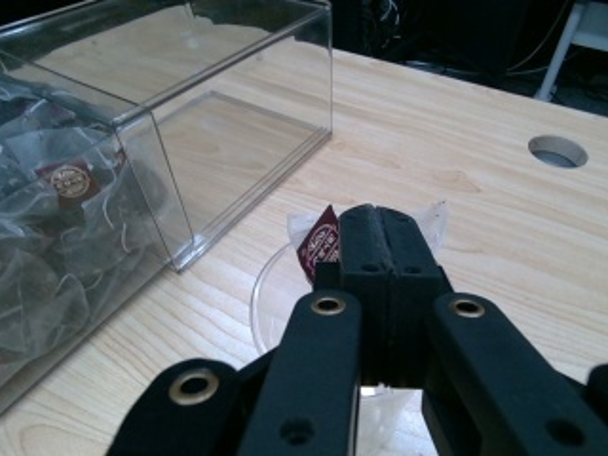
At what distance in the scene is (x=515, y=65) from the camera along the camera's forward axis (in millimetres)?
1701

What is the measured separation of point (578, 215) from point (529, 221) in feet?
0.130

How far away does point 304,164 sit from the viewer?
34.5cm

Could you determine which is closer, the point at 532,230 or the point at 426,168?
the point at 532,230

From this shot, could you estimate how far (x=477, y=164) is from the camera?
1.099 feet

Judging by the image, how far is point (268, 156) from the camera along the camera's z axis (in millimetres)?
304

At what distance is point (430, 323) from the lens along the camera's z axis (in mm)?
74

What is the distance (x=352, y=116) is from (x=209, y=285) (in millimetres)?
221

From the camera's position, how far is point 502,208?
297 mm

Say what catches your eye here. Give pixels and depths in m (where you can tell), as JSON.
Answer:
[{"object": "tea bag", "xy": [318, 246]}, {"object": "table", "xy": [605, 249], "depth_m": 0.264}]

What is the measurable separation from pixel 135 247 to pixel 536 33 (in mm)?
1937

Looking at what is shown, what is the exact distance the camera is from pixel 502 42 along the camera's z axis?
1.438 m

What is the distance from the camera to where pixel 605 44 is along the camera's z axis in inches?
54.08

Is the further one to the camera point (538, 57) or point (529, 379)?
point (538, 57)

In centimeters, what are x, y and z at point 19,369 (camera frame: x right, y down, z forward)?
(-13.7, 6.9, 21.1)

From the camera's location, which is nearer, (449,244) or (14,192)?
(14,192)

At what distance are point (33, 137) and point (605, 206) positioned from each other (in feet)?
1.196

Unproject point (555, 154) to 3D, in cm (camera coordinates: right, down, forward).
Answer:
(23.2, -6.8, 36.1)
